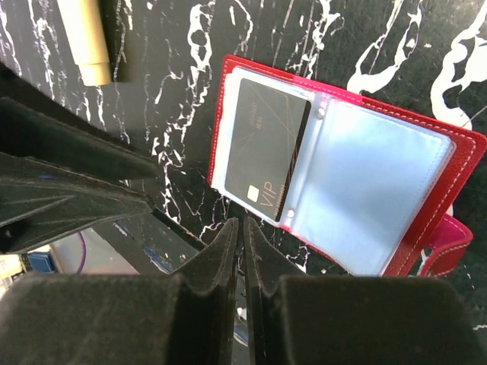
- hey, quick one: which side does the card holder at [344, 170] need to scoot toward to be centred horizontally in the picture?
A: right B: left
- B
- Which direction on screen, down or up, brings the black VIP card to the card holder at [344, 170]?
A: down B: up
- A
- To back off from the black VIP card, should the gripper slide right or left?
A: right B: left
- B
